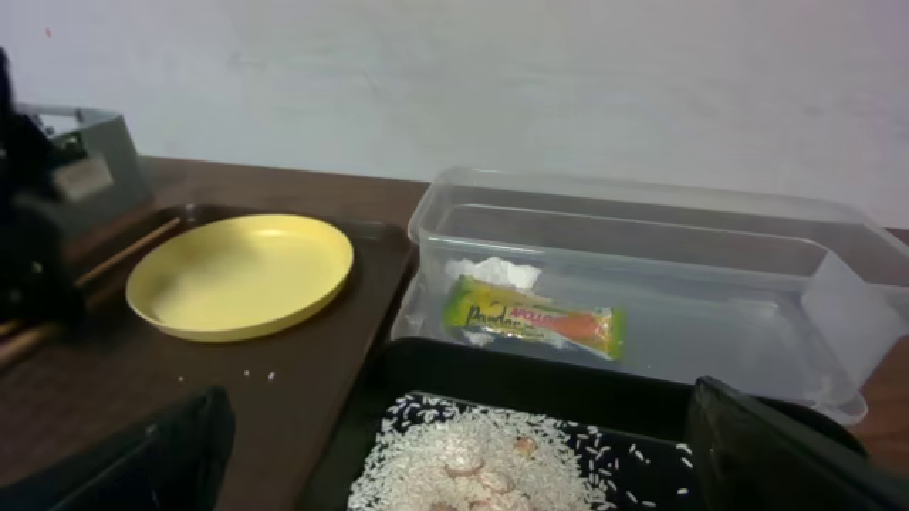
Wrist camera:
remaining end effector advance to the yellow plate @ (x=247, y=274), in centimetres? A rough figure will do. 30 centimetres
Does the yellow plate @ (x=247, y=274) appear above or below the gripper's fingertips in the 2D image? above
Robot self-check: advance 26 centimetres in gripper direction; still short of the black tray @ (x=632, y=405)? no
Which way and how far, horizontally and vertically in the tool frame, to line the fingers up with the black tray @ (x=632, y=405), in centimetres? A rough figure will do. right 11 centimetres / down 13 centimetres
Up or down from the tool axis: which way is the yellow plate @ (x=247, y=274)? down
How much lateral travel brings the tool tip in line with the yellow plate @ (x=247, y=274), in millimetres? left 187 millimetres
